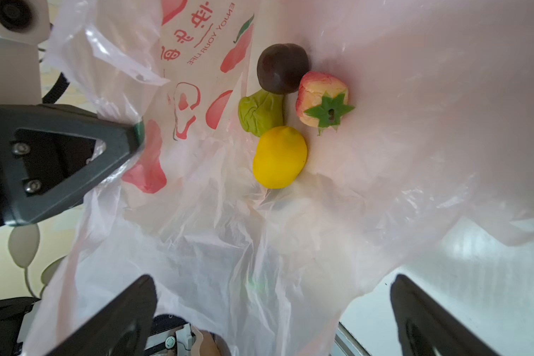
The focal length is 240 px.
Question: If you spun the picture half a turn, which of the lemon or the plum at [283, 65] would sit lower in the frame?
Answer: The plum.

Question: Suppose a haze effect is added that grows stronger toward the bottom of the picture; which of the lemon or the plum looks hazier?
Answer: The lemon.

